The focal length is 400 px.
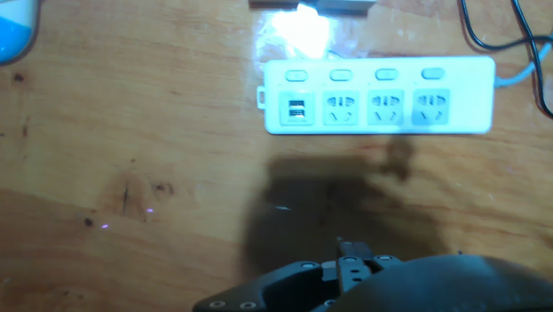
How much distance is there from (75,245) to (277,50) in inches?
12.09

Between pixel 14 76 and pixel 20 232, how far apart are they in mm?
169

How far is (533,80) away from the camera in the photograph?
0.397 metres

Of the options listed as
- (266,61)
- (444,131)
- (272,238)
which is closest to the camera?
(444,131)

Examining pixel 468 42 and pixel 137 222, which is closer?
pixel 468 42

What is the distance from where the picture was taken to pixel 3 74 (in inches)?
16.70

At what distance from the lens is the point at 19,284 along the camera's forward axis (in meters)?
0.462

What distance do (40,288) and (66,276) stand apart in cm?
3.5

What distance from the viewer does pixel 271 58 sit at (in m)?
0.408

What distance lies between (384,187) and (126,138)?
0.912 ft

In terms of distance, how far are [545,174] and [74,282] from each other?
0.522 meters

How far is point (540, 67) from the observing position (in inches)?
15.28

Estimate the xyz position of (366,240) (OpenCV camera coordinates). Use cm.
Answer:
(9.7, 9.1, 43.1)

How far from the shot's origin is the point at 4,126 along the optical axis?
434 mm

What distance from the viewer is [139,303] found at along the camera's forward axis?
0.457 meters

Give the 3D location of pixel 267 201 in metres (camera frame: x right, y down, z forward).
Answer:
(-0.010, 0.049, 0.431)

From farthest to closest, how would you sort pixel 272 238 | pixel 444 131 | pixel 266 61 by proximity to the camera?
pixel 272 238
pixel 266 61
pixel 444 131

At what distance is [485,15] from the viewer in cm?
39.0

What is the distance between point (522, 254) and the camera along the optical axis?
1.392ft

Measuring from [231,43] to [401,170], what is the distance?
219mm

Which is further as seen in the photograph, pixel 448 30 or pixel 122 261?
pixel 122 261

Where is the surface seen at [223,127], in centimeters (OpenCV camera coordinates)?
(-5.6, -3.0, 42.2)

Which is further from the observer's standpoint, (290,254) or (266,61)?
(290,254)
